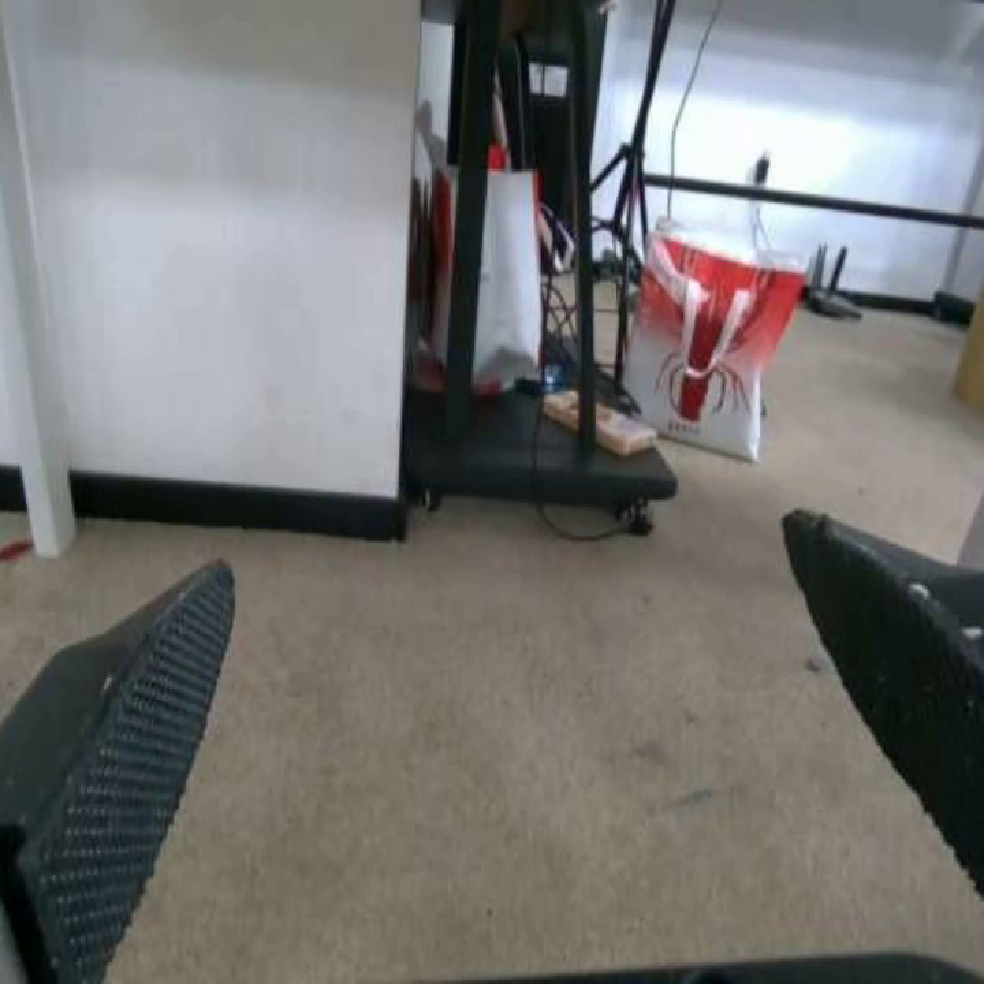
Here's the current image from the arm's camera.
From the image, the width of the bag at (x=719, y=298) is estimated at 25 cm.
